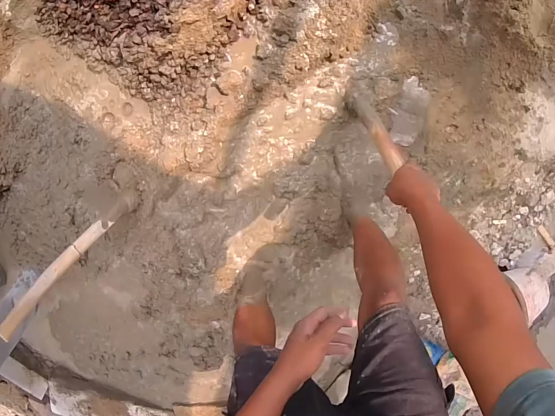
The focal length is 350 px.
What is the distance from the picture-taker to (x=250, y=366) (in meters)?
0.692

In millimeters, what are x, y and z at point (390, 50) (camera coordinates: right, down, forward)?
(309, -461, 899)

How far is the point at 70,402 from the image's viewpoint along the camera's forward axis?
47.75 inches

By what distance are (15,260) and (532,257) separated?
1.941 meters

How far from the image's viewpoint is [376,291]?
622mm

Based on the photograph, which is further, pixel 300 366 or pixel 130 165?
pixel 130 165

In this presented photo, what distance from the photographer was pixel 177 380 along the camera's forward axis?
1.243 m

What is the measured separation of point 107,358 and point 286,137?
3.670 feet

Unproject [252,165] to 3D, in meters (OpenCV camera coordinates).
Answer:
(-0.069, -0.113, 0.940)

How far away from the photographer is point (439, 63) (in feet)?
2.817

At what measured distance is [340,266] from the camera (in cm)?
106.8

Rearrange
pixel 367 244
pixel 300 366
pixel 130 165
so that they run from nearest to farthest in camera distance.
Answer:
pixel 300 366
pixel 367 244
pixel 130 165

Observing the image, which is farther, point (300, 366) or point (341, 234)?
point (341, 234)

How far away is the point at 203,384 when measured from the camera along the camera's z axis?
1245mm

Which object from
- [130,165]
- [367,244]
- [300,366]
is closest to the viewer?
[300,366]

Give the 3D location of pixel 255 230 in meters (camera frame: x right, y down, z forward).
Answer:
(-0.065, 0.065, 1.019)

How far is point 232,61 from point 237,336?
2.249 feet

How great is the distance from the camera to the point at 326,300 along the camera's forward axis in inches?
43.46

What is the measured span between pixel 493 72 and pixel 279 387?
94.5 centimetres

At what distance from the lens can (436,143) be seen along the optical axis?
3.017ft

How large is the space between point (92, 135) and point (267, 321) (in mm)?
734

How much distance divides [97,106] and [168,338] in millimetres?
810
